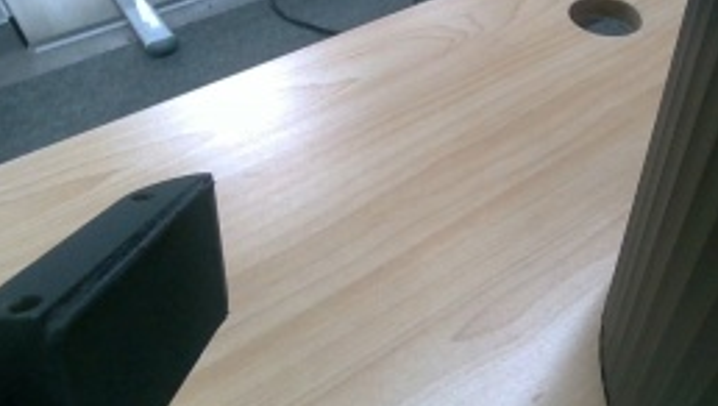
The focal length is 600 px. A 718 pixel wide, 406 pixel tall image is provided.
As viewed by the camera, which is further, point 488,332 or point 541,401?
point 488,332

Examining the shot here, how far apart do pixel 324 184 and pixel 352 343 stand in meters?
0.087

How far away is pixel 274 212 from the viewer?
29.1cm

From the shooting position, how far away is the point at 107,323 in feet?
0.225

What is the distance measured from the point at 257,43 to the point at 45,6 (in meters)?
0.578

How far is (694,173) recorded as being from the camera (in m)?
0.126

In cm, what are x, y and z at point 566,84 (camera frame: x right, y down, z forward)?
(12.0, -6.8, 33.3)

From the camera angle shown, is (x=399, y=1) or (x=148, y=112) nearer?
(x=148, y=112)

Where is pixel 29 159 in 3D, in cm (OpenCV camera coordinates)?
(-16.4, -2.3, 33.0)

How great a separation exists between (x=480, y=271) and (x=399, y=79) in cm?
14.0

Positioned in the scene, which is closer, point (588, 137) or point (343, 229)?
point (343, 229)

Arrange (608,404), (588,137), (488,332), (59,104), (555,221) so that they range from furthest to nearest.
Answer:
(59,104) → (588,137) → (555,221) → (488,332) → (608,404)

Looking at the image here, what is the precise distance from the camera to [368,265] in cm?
26.6

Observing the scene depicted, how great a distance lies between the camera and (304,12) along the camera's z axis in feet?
5.072

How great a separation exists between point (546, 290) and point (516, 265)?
1.7 centimetres

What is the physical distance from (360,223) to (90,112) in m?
1.211

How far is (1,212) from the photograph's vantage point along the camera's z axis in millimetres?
307

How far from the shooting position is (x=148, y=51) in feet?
4.765

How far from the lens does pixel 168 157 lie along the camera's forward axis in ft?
1.057

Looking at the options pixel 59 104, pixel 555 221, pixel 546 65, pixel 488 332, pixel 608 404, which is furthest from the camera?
pixel 59 104

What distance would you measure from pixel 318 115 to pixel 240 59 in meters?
1.159

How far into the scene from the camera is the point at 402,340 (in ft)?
0.790

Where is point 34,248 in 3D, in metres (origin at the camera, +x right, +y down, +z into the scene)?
(-0.142, 0.020, 0.291)
